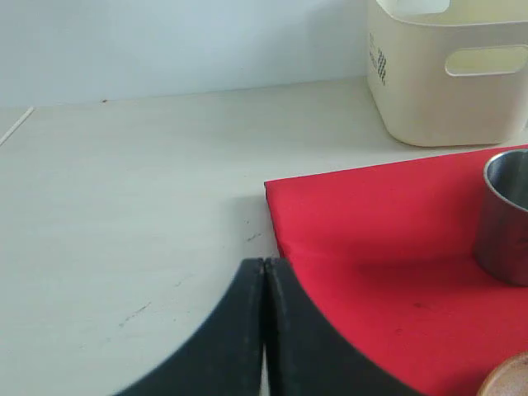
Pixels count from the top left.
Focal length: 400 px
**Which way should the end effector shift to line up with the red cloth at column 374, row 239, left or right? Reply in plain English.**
Should be right.

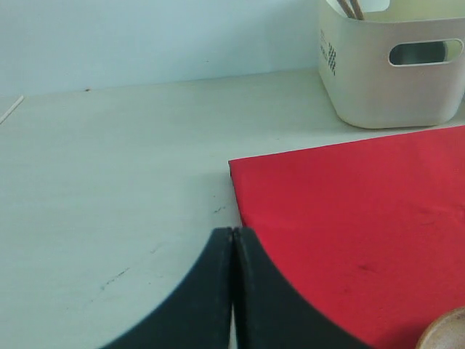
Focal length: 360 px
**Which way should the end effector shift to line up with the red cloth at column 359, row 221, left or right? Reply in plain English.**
Should be right.

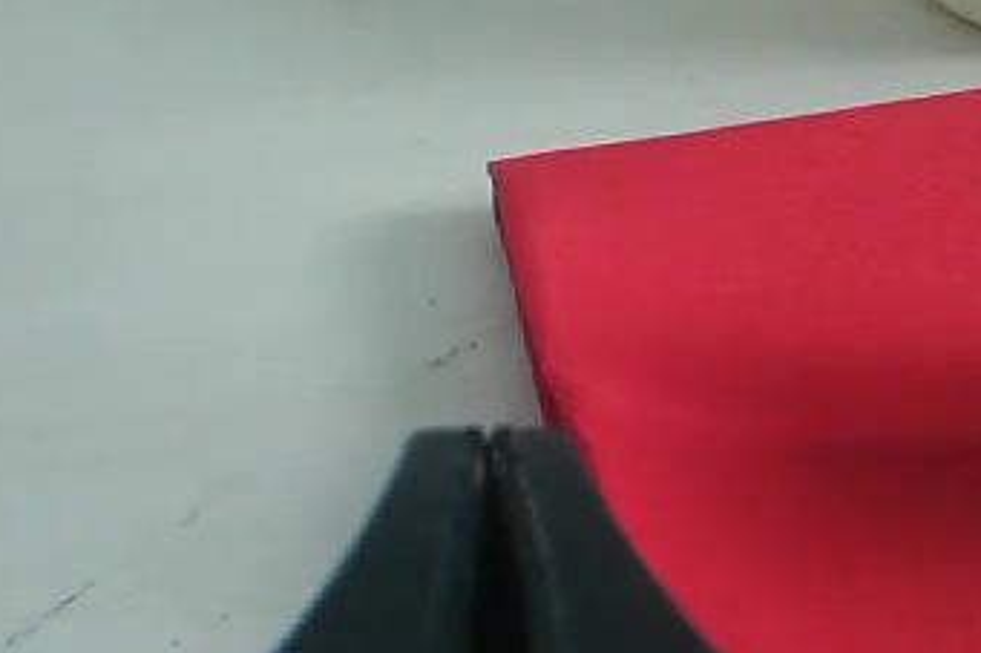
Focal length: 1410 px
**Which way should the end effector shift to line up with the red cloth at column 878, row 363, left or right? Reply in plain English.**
Should be right.

